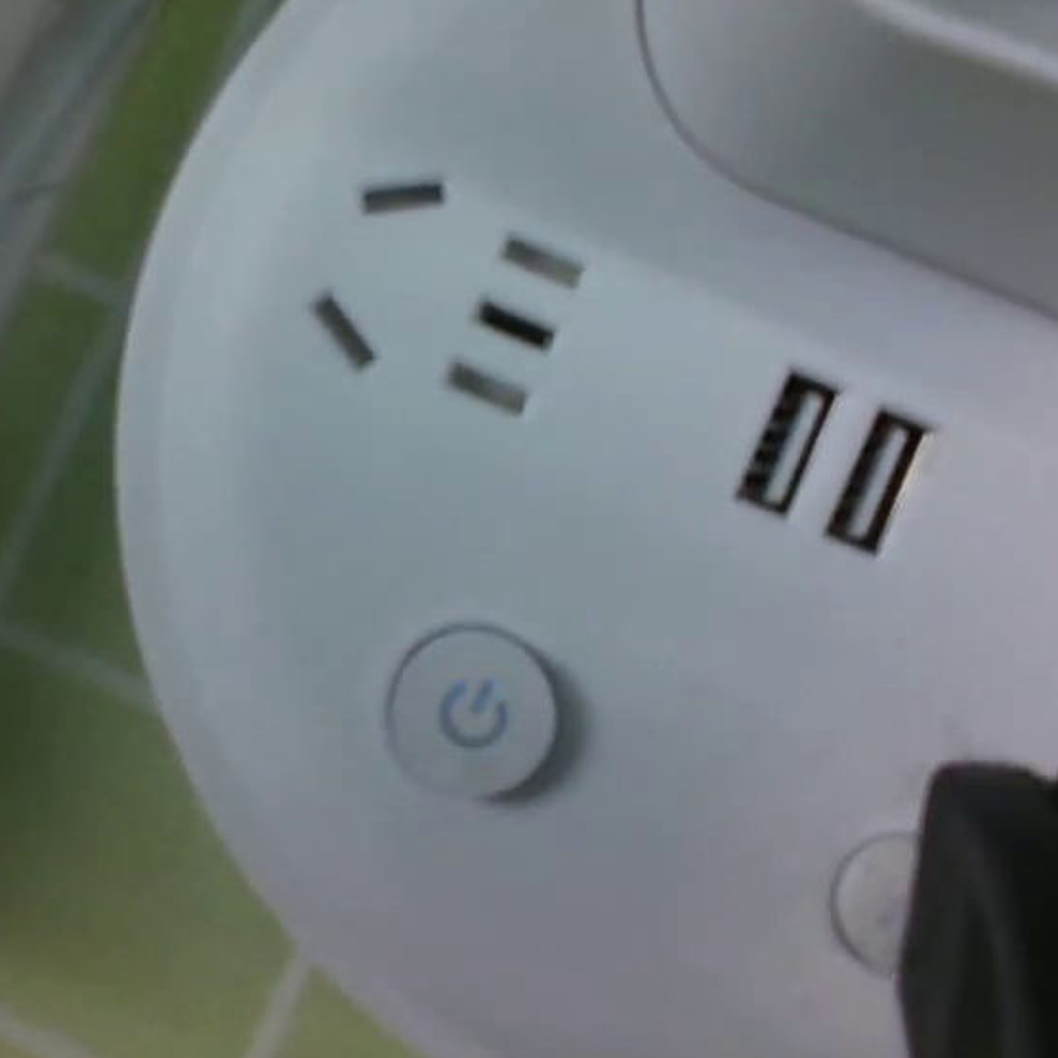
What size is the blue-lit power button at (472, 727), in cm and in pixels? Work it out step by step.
Real span ≈ 1.5 cm
Edge pixels: (472, 627), (472, 797)
Span in pixels = 797 − 627 = 170 px
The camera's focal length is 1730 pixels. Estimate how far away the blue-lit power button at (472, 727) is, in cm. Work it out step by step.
Distance from the camera = focal length × real span ÷ span in pixels = 1730 × 1.5 ÷ 170 = 15.3 cm
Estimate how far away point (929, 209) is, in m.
0.137
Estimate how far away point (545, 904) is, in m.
0.157
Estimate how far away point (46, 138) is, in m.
0.184
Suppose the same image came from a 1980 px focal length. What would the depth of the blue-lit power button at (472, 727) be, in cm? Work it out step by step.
Distance from the camera = focal length × real span ÷ span in pixels = 1980 × 1.5 ÷ 170 = 17.5 cm
